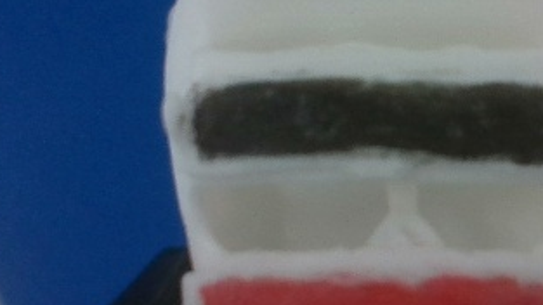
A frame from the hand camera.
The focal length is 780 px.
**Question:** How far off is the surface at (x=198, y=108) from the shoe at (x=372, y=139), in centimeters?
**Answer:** 2.0 centimeters

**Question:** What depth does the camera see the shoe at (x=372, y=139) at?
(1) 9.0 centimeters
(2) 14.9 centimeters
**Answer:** 1

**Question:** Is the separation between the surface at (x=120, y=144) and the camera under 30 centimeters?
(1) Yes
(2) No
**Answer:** 1

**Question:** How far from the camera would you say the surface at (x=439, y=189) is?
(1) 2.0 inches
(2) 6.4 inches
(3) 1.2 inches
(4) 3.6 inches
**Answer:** 4

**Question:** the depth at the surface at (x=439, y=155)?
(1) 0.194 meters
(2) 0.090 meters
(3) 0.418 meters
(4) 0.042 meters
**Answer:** 2

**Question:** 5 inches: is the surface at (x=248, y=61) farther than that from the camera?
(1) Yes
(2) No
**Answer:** 2

